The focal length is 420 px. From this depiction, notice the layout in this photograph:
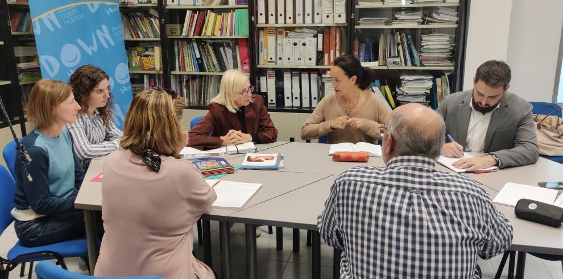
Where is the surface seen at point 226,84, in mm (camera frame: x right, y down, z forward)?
(-395, -397, 2986)

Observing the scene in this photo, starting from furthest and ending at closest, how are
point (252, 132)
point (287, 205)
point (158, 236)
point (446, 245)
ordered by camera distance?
point (252, 132), point (287, 205), point (158, 236), point (446, 245)

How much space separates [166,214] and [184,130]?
15.2 inches

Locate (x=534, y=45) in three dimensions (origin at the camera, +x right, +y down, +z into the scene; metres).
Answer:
(2.42, -0.90, 3.96)

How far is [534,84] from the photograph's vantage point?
404cm

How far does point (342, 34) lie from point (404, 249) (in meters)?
3.39

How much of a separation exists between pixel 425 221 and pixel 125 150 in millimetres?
1120

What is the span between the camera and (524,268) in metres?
2.40

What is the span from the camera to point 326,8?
4.11m

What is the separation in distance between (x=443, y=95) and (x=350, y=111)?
1.48 m

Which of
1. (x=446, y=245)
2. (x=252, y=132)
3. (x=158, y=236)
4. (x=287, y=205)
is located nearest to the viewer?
(x=446, y=245)

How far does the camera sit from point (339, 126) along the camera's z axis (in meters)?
2.87

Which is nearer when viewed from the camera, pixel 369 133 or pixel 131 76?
pixel 369 133

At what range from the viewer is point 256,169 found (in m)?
2.36

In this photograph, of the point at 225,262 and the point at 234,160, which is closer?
the point at 225,262

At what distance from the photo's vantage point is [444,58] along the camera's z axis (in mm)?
4000

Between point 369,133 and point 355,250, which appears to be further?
point 369,133

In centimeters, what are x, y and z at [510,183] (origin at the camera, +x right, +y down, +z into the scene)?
(110, 21, 199)

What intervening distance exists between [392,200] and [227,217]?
2.68 feet

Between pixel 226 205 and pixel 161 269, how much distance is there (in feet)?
1.28

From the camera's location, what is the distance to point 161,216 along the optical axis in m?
1.51

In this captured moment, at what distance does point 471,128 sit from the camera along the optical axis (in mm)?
2660

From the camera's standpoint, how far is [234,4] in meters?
4.38
